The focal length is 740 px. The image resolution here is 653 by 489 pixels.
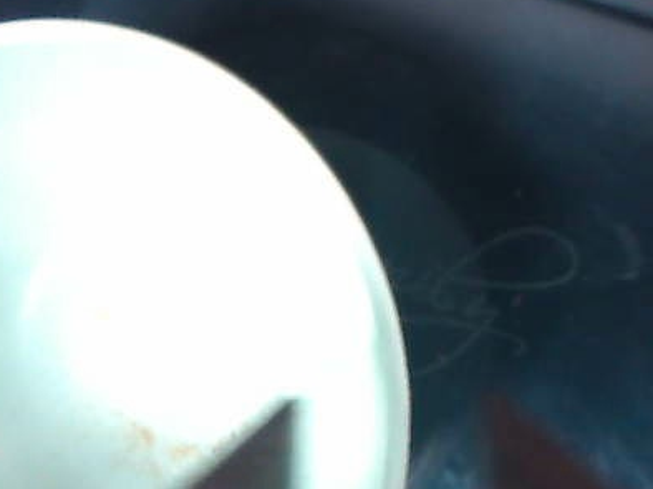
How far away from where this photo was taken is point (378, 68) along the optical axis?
0.526 feet

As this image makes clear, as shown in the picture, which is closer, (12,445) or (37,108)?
(37,108)

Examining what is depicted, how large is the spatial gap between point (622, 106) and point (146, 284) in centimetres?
10.3

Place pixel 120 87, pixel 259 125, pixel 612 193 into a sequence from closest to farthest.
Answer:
pixel 259 125, pixel 120 87, pixel 612 193

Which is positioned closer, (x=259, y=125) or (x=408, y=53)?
(x=259, y=125)

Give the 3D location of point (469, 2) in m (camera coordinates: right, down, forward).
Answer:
(0.030, -0.051, 0.155)

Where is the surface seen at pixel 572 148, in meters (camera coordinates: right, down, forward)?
(0.050, -0.020, 0.149)

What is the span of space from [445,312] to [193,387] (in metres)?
0.054

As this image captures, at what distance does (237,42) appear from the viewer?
0.169 metres

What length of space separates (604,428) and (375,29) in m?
0.096

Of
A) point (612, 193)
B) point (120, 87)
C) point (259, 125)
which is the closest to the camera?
point (259, 125)

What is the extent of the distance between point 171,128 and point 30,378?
0.211 feet

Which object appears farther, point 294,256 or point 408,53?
point 408,53

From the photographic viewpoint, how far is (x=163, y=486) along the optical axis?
6.15 inches

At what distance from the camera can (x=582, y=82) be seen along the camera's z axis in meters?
0.148

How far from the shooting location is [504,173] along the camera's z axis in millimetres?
153

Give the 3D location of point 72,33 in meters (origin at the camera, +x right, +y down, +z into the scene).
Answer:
(-0.036, -0.030, 0.110)

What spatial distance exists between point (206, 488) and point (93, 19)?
0.126m

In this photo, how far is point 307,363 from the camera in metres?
0.138

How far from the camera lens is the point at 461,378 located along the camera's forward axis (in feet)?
0.509

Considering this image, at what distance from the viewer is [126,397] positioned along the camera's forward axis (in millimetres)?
160

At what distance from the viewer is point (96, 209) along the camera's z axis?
152 millimetres
